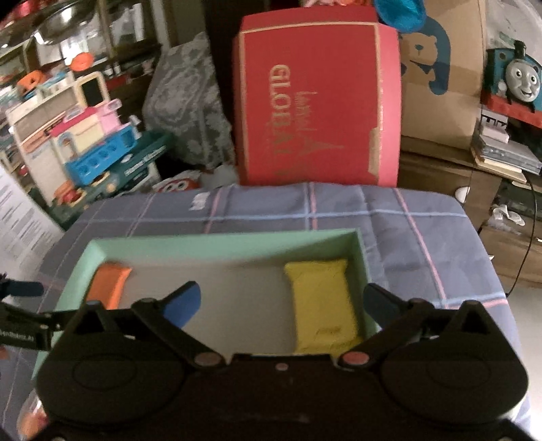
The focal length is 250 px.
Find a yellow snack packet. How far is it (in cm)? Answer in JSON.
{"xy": [322, 302], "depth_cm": 24.7}
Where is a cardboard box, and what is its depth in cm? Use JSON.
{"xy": [440, 75], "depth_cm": 37.9}
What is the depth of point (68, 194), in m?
0.613
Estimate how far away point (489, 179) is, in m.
0.437
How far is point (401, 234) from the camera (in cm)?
33.0
